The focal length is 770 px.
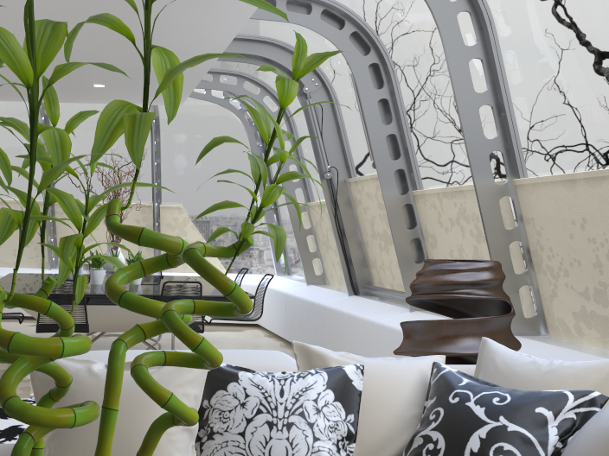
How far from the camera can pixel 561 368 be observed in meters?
2.60

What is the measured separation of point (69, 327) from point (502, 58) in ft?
14.2

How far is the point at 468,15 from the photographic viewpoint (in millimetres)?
5079

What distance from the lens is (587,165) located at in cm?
435

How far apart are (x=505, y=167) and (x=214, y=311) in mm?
4411

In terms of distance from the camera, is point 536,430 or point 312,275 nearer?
point 536,430

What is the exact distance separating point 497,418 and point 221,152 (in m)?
8.93

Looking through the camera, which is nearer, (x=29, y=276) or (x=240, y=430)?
(x=240, y=430)

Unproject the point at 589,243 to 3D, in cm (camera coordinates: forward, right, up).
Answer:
(439, 159, -9)

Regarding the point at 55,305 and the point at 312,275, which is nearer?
the point at 55,305

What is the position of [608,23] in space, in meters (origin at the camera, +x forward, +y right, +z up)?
(3.94, 1.49, 1.00)

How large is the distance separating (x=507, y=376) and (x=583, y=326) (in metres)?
2.18

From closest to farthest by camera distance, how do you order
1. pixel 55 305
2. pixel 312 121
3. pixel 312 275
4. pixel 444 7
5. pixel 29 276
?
pixel 55 305, pixel 444 7, pixel 312 121, pixel 29 276, pixel 312 275

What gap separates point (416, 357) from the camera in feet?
9.38

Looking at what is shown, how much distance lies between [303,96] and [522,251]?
3.35 metres

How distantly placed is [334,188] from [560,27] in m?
3.77

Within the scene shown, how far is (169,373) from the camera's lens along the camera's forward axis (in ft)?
7.73

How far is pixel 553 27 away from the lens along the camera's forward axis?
14.3 feet

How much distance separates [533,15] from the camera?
4.48m

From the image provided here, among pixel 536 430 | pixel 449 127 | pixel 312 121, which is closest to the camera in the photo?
pixel 536 430

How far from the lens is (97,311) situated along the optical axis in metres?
7.12

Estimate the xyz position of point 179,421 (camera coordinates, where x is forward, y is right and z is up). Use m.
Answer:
(0.81, -0.13, -0.21)

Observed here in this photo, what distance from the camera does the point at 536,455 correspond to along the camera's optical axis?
2230mm
